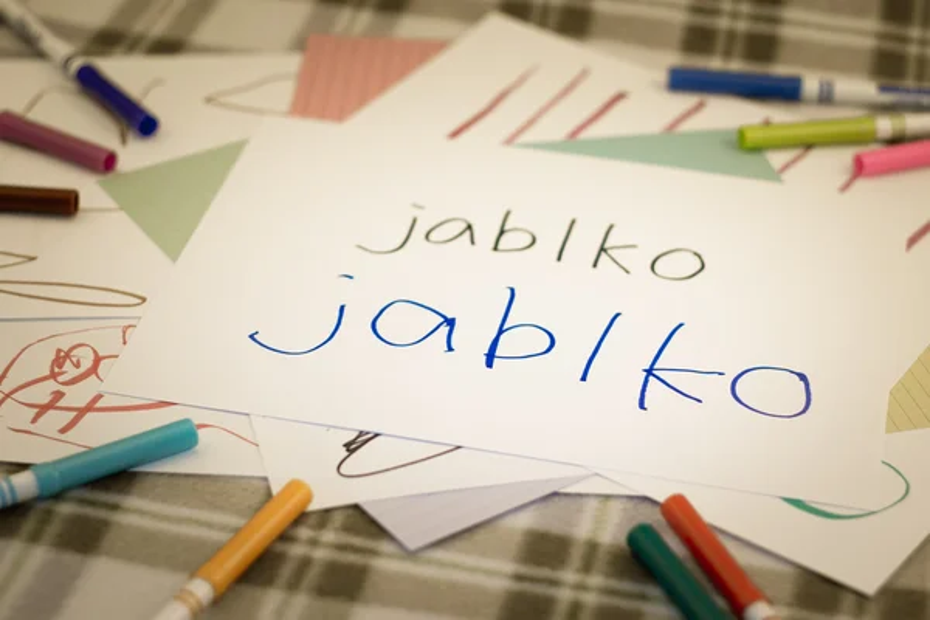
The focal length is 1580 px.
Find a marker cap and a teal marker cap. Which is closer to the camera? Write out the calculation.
Marker cap: at (735, 84), depth ≈ 67.2 cm
Teal marker cap: at (115, 458), depth ≈ 52.0 cm
Compare the depths: 52.0 < 67.2
Closer: teal marker cap
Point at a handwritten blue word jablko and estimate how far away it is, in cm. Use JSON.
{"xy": [551, 340], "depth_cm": 56.6}
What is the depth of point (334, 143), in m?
0.65
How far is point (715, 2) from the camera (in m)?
0.71
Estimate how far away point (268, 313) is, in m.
0.57
